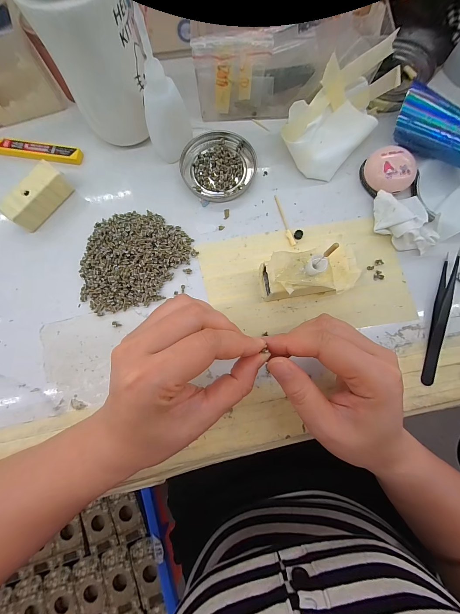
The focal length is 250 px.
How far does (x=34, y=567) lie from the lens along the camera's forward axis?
0.43 metres

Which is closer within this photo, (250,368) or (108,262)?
(250,368)

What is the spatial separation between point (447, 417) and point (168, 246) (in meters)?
0.60

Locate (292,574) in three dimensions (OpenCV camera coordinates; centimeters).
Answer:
(4.7, 20.0, 18.5)

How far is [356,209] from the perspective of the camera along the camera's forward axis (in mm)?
259

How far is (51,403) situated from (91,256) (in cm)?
14.2

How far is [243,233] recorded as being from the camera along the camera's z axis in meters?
0.26

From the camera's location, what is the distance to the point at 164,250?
0.802ft

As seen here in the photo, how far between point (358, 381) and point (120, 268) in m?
0.22

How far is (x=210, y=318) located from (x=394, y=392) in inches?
4.60

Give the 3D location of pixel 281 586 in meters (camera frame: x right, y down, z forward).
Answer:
(0.038, 0.204, 0.180)

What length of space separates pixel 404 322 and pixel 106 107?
35.2cm

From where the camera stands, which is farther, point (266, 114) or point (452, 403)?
point (266, 114)

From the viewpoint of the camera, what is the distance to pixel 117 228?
0.25 metres

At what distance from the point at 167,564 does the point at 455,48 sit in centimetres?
79.3

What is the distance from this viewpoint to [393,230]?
9.55 inches

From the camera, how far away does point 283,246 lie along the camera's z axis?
0.25 meters

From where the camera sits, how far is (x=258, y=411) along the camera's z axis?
0.731 ft

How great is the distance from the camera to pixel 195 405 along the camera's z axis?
147 millimetres

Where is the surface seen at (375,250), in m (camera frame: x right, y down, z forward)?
(0.147, -0.057, 0.250)

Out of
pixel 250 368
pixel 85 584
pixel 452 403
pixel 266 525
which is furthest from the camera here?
pixel 85 584

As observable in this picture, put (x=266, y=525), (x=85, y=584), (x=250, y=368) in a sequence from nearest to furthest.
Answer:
(x=250, y=368) → (x=266, y=525) → (x=85, y=584)

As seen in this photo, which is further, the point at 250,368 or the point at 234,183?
the point at 234,183
